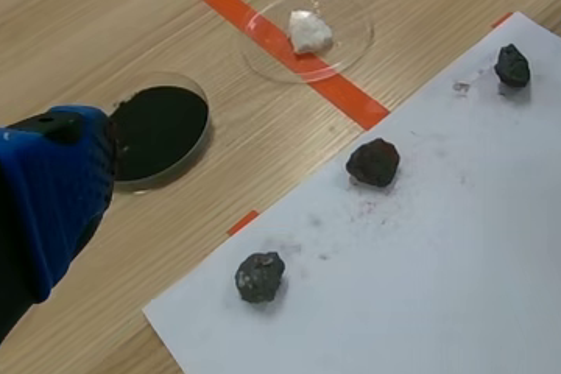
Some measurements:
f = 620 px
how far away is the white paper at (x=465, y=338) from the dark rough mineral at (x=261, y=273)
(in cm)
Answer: 10.1 cm
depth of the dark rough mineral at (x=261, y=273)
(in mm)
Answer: 302 mm
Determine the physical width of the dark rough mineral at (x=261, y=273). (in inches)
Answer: 0.9 in
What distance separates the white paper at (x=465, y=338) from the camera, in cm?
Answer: 28.2 cm
